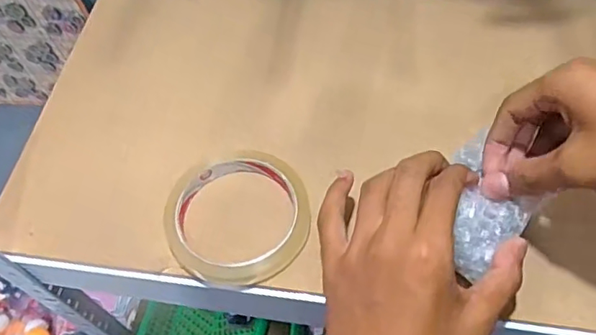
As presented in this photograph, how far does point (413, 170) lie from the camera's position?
296mm

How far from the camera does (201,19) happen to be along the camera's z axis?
0.47m

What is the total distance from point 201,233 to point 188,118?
3.91 inches

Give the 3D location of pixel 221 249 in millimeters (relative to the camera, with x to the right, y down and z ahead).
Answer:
(-51, 54, 358)

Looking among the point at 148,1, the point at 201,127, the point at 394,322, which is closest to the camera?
the point at 394,322

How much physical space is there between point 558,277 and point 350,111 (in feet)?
0.61

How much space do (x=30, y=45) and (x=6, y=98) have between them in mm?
136

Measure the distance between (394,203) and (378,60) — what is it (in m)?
0.18

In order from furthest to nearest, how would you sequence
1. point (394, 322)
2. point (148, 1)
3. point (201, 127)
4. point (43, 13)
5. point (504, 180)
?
point (43, 13) > point (148, 1) > point (201, 127) > point (504, 180) > point (394, 322)

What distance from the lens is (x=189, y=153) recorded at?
39.3 cm

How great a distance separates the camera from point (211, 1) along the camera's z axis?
0.48 meters

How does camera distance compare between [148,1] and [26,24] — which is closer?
[148,1]

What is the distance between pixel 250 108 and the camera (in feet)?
1.39

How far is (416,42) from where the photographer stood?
17.42 inches

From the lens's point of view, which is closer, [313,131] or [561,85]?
[561,85]

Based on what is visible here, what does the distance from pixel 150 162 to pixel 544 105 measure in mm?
257

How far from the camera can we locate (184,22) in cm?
46.9

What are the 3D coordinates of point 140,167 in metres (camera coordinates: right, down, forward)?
(-0.111, 0.000, 0.380)

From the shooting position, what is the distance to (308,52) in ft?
1.47

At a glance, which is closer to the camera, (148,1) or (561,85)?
(561,85)

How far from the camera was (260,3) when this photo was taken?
0.48m

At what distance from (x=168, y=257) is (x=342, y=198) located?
12.1cm

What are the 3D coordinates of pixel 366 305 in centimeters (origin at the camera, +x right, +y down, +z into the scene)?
(3.5, 7.0, 27.5)
